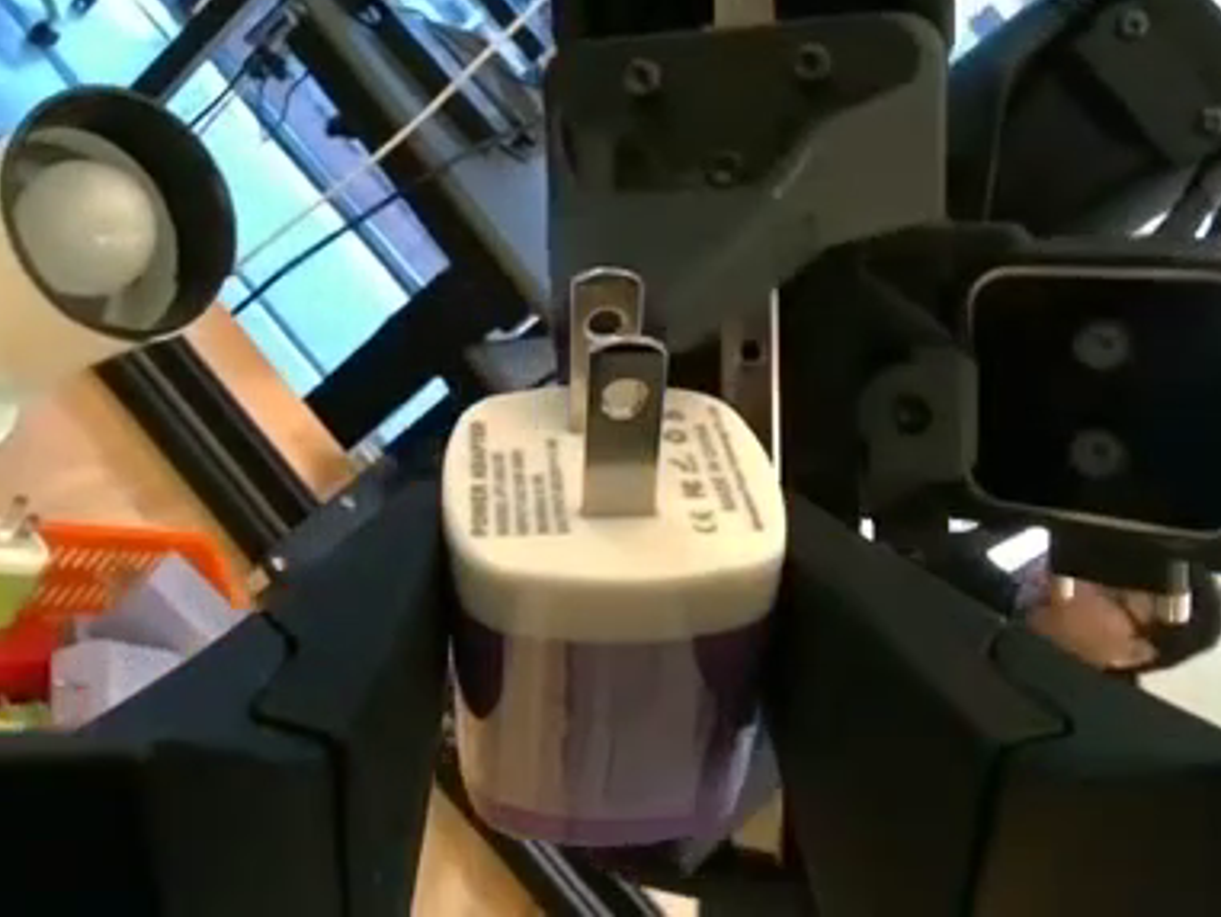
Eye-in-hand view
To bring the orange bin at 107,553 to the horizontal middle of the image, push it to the right.
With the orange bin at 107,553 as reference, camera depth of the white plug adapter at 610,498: closer.
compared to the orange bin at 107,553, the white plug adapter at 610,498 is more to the right in this shot.
